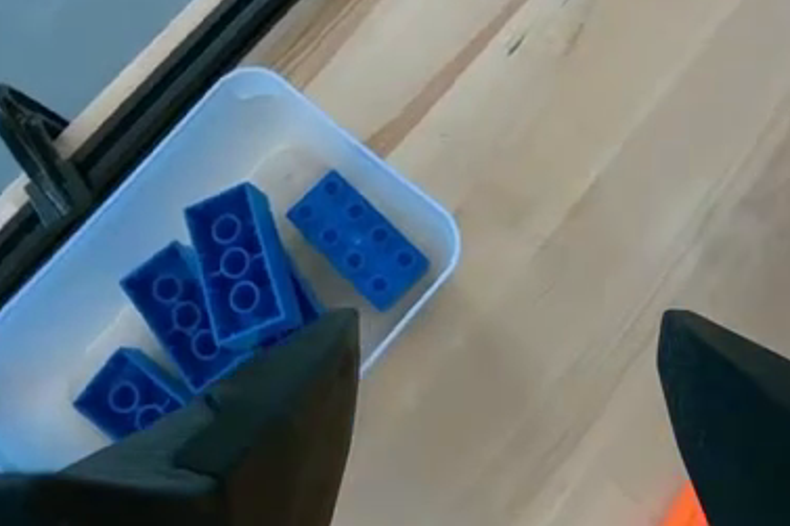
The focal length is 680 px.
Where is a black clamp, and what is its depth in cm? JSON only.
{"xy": [28, 124], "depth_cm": 32.2}
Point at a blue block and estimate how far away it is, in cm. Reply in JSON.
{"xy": [350, 231], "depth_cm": 31.6}
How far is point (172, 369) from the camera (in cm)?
32.3
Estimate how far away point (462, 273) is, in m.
0.334
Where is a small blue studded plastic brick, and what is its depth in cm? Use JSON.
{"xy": [233, 231], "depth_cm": 30.3}
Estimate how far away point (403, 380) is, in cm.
32.4
